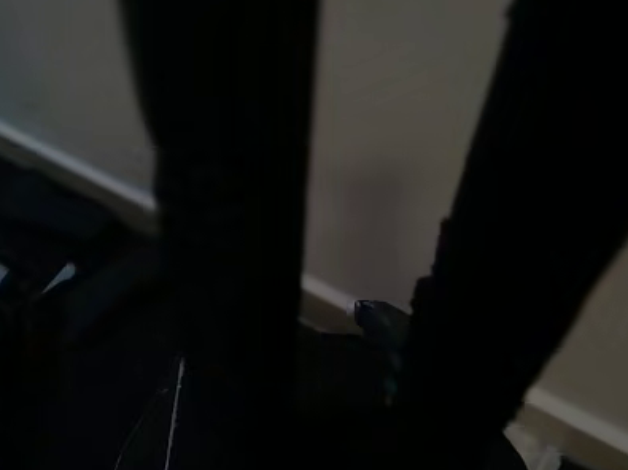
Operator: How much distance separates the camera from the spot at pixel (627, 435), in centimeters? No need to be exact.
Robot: 68
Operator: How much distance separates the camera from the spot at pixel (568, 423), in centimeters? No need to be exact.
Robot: 70
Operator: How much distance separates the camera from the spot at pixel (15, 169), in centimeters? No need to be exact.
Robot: 96
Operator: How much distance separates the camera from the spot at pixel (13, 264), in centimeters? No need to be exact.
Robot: 87
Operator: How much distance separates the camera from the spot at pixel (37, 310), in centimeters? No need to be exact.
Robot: 80
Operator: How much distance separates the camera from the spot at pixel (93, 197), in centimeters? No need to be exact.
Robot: 90
